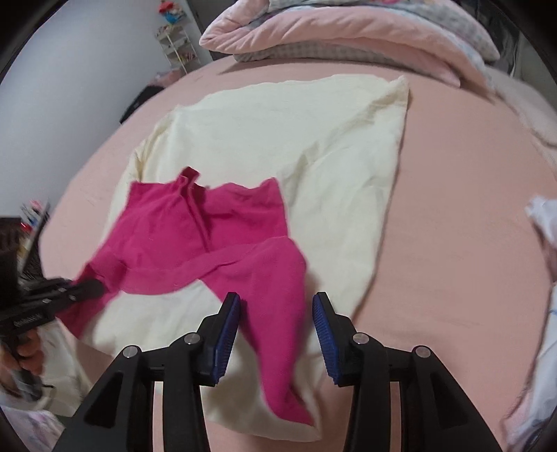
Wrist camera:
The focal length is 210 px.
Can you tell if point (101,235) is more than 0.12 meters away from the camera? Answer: yes
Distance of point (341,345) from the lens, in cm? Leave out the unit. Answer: 7.5
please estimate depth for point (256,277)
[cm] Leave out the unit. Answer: 12.3
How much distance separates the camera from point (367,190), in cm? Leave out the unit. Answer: 16.7
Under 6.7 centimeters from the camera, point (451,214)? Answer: no
